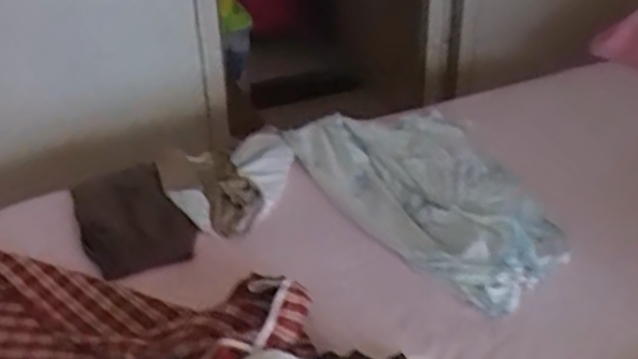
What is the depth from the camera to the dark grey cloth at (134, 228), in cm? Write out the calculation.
Edges: (83, 249), (192, 221)
Actual size across the line of sight ~ 19.8 cm
Apparent size = sqrt((192 - 83)**2 + (249 - 221)**2) = 113 px
Focal length ~ 780 px
Depth = focal length * actual size / apparent size = 780 * 19.8 / 113 = 136.7 cm
